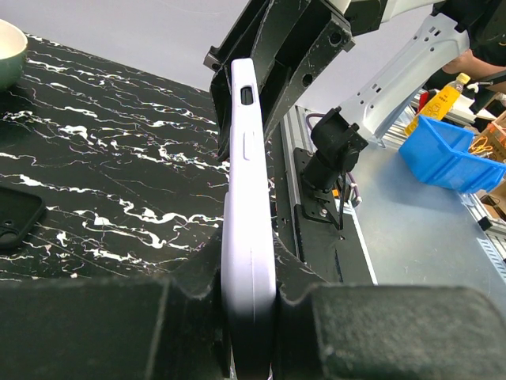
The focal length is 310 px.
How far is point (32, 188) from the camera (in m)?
0.397
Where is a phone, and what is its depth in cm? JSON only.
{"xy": [21, 209], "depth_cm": 36.7}
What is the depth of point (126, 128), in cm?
53.9
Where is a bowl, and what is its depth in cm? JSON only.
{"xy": [18, 43], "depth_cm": 48.7}
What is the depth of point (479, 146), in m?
3.276
